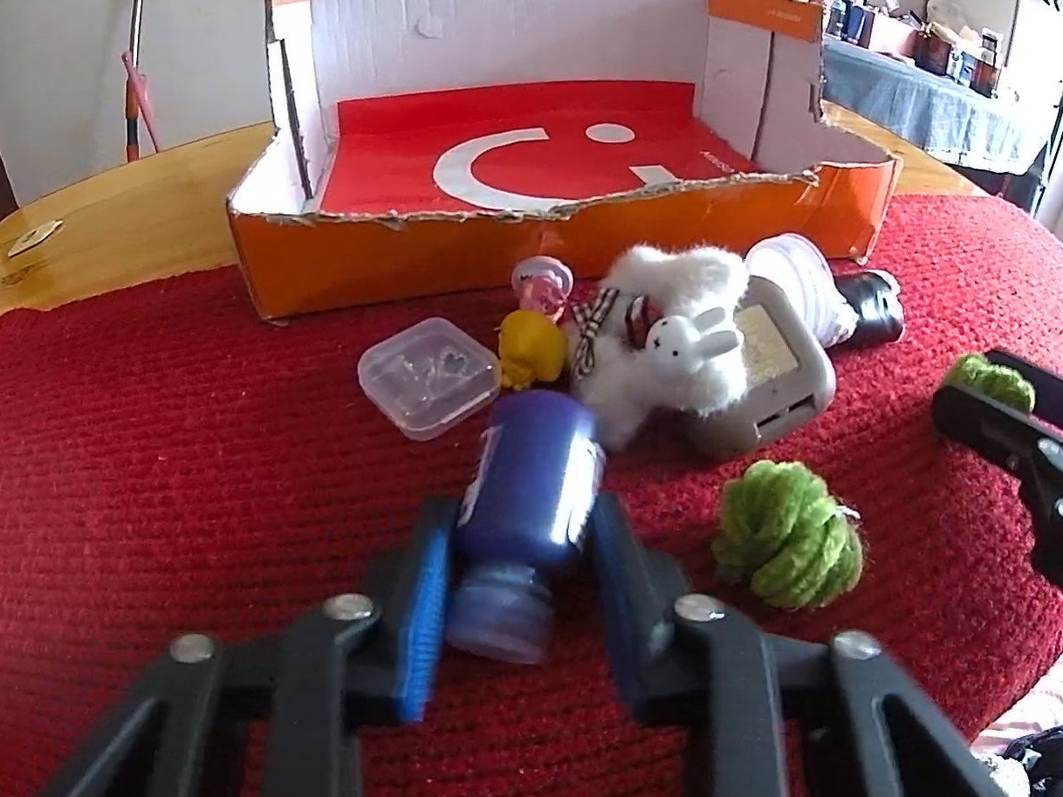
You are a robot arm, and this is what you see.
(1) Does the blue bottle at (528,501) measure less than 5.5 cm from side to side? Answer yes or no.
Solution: yes
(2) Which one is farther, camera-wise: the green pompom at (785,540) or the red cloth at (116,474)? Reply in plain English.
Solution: Seen from the camera, of the green pompom at (785,540) and the red cloth at (116,474) the further one is the red cloth.
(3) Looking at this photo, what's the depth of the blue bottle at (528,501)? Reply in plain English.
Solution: The distance from the camera to the blue bottle at (528,501) comes out to 10.6 cm.
